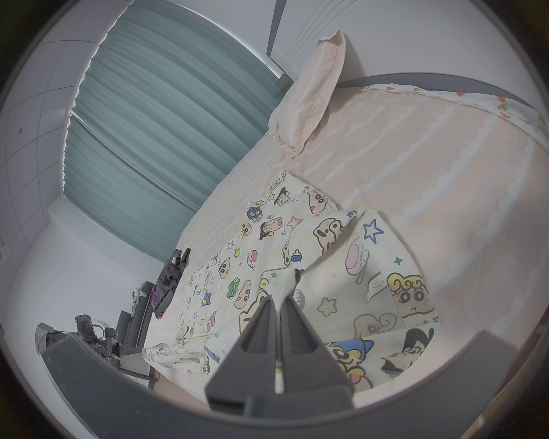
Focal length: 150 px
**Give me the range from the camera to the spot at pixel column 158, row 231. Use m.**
1.882 metres

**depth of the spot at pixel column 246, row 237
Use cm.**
34.8 centimetres

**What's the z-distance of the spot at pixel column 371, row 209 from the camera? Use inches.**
5.8 inches

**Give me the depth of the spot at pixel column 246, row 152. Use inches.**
58.9 inches

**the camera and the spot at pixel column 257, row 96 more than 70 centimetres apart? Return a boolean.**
true

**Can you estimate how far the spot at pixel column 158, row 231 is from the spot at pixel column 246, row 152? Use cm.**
174.5 centimetres

